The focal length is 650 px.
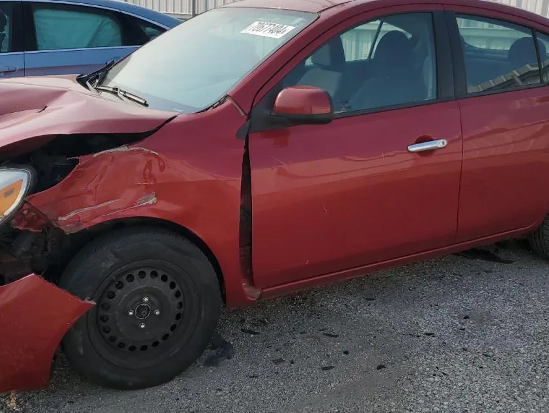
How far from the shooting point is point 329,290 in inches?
156

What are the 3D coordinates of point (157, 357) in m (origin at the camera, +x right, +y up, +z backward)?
(-0.51, -0.65, -2.87)

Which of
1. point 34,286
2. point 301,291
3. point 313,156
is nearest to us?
point 34,286

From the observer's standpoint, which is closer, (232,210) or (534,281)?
(232,210)

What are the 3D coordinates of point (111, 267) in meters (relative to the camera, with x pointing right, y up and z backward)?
(-0.66, -0.24, -2.65)

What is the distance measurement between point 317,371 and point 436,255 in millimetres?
1060

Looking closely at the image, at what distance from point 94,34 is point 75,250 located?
11.9 ft

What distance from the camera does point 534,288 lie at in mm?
4039

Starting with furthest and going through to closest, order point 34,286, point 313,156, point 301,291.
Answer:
point 301,291 → point 313,156 → point 34,286

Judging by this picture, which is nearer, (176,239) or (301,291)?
(176,239)

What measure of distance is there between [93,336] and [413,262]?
6.22ft

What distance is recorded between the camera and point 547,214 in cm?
413

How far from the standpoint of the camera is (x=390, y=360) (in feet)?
10.5

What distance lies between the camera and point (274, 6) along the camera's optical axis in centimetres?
361

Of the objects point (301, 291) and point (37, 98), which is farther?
point (301, 291)

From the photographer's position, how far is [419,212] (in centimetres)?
345

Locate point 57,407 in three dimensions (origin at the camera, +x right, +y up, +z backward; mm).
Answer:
(-915, -845, -2789)

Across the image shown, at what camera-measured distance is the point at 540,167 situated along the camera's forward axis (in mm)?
3863

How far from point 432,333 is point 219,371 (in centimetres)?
117

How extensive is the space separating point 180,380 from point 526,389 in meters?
1.56

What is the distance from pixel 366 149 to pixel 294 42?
0.62 m

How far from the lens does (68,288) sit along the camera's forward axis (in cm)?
261

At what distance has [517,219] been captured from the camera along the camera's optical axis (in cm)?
394
